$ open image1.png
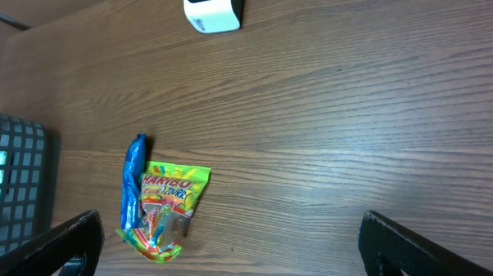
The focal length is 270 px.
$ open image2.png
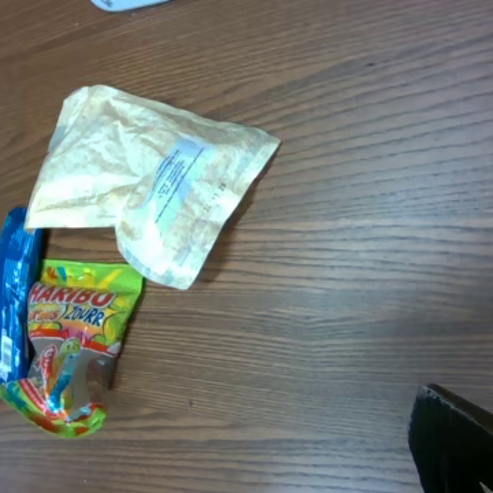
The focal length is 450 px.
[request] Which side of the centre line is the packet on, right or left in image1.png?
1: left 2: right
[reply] 1
